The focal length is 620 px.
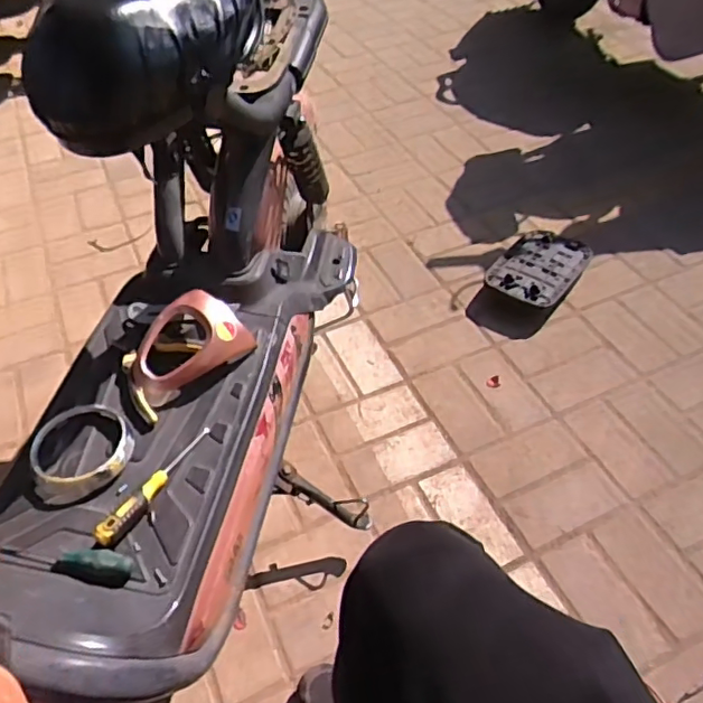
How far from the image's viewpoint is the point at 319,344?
1.25 metres

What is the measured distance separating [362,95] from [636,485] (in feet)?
4.56

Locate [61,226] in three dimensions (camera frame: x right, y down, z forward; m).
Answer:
(-0.714, -0.307, 1.534)

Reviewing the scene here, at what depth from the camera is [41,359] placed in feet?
4.07

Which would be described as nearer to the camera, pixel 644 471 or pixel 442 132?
pixel 644 471

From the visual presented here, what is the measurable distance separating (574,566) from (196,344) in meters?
0.63

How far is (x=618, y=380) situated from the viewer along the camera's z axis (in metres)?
1.12

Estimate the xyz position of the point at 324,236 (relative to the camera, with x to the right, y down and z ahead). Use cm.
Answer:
(-4.4, -18.5, 100.5)

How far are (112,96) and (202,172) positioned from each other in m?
0.38

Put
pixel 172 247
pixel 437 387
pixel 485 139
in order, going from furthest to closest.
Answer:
1. pixel 485 139
2. pixel 437 387
3. pixel 172 247

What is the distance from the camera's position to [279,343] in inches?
32.21

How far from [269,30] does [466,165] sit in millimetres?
816

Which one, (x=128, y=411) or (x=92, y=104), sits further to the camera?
(x=128, y=411)

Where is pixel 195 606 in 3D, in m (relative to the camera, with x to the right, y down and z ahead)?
(-0.159, 0.259, 0.634)

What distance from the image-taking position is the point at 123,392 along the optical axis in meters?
0.76

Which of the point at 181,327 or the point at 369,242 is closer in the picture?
the point at 181,327

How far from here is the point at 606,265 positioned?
125.1cm

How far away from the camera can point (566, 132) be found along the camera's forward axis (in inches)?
66.47

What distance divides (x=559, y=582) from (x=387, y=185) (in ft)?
3.38

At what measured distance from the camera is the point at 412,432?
1085 millimetres

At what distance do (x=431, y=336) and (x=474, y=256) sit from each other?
0.23m

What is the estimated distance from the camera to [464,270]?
1324 millimetres

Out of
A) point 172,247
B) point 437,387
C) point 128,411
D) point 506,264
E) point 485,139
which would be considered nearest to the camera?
point 128,411
